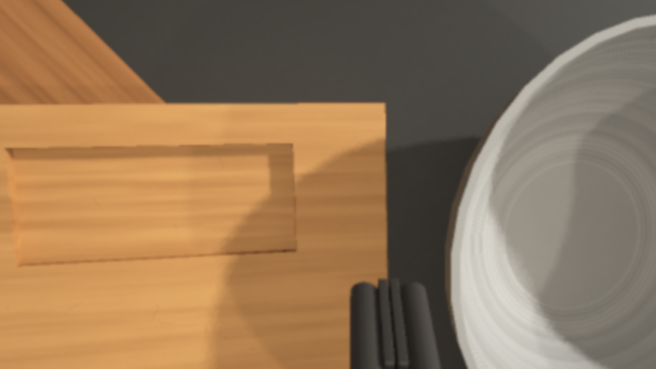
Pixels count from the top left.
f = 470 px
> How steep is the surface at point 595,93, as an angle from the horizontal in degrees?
About 50 degrees.
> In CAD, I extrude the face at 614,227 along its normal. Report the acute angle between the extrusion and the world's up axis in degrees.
About 0 degrees.
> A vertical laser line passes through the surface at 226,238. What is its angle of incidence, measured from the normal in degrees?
About 0 degrees.
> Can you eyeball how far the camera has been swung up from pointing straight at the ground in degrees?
About 7 degrees.
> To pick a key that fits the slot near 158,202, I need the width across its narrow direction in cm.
About 4 centimeters.
